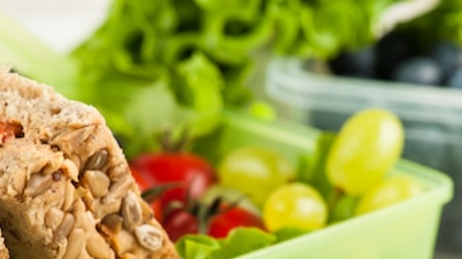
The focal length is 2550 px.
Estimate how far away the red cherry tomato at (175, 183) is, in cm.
60.8
